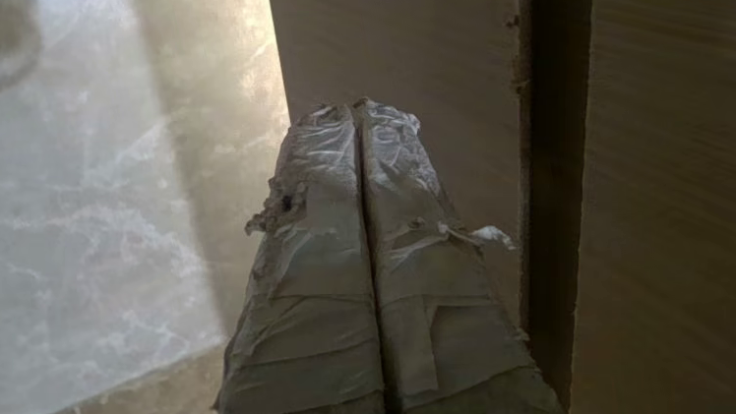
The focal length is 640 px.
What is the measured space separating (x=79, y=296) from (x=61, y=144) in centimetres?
16.6

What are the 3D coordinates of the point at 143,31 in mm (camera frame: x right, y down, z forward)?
(-202, -157, 535)

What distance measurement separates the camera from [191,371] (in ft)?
2.318

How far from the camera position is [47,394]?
25.29 inches

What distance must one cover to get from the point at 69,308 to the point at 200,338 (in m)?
0.153

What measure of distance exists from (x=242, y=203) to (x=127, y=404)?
0.828 feet

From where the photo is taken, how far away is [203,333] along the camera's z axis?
0.711m

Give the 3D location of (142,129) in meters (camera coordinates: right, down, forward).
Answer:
(-0.216, -0.074, 0.576)

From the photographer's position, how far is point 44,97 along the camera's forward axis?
0.517 meters

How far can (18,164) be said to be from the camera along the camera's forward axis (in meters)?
0.530

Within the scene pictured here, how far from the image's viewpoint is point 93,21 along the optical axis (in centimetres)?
51.0

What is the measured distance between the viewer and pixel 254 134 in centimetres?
64.2

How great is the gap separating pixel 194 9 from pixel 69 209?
8.81 inches

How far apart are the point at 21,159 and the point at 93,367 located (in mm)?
249

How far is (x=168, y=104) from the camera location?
22.81 inches

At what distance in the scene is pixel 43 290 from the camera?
594mm

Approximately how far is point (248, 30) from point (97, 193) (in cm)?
21.3

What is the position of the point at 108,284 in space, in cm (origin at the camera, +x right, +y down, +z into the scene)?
(-26.7, 7.9, 62.7)
